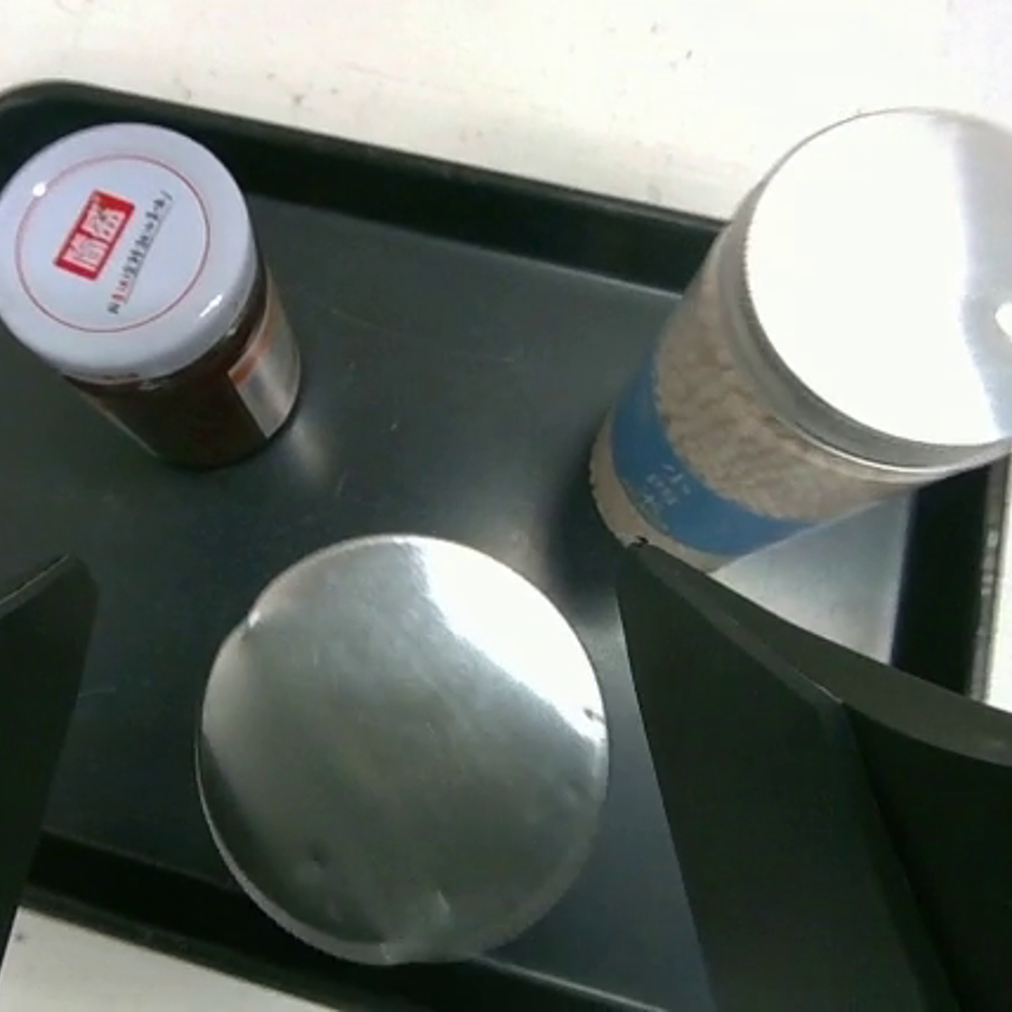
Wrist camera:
1. width of the silver-capped bottle at <404, 786>? (Unit: millimeters) Leave out the unit.
57
2. Quick check: how far is the silver-capped bottle at <404, 786> from the black tray at <451, 376>? (Unit: millimeters) Leave out the unit.
187
